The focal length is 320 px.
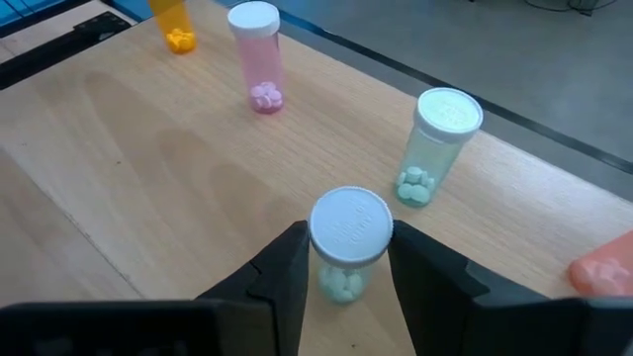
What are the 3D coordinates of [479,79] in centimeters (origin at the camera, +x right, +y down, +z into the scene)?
(86.4, -54.5, 176.9)

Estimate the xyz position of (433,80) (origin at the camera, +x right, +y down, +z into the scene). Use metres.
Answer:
(0.608, -0.535, 1.761)

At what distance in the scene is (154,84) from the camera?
22.7cm

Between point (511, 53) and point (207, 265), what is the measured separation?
7.403 ft

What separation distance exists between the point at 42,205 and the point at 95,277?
59 mm

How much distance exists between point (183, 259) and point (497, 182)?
0.175 metres

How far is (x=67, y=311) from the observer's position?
0.114ft

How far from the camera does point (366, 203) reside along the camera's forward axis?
0.104 metres

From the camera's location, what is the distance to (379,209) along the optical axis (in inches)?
4.05

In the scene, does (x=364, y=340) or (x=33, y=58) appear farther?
(x=33, y=58)

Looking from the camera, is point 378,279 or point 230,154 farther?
point 230,154

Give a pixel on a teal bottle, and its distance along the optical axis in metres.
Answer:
[346,245], 0.096 metres

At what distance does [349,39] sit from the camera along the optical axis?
6.479 feet

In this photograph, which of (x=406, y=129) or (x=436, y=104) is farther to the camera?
(x=406, y=129)

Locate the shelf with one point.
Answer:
(120, 148)

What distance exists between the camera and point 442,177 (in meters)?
0.160

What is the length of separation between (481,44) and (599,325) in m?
2.304

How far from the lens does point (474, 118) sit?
4.98 inches

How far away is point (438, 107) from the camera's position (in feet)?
0.424
